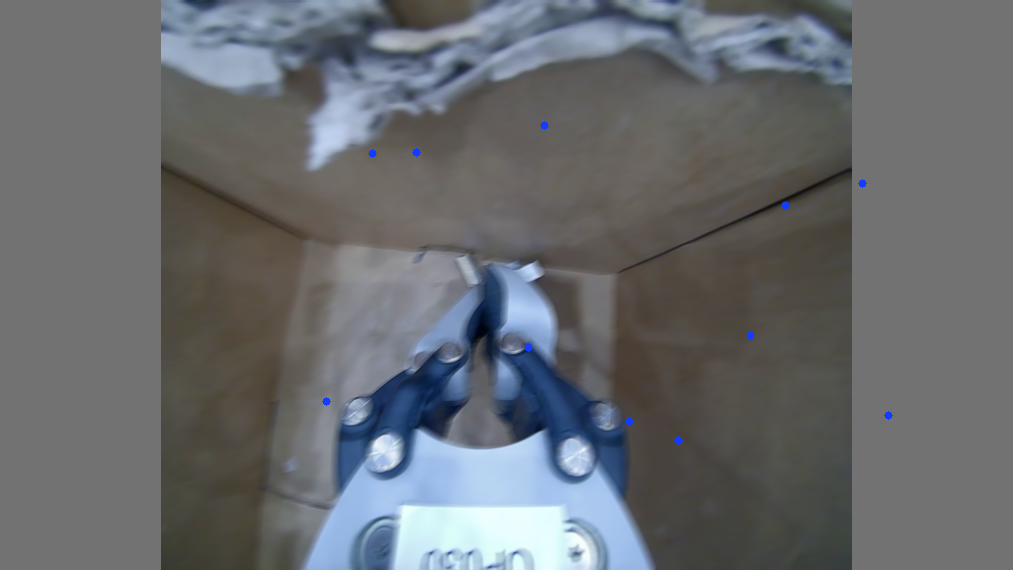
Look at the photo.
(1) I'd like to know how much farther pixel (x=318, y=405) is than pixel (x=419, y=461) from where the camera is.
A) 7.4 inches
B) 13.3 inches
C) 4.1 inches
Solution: C)
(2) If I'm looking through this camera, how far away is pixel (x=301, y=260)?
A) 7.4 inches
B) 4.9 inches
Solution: A)
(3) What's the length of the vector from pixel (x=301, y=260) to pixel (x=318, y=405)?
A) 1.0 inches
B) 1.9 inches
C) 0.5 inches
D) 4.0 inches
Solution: D)
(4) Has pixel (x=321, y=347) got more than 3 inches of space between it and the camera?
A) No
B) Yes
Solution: B)
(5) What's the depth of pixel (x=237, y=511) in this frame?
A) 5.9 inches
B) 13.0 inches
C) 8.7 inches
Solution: A)
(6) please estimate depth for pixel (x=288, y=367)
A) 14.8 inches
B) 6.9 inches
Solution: B)
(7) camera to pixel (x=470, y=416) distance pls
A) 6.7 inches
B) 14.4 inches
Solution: A)
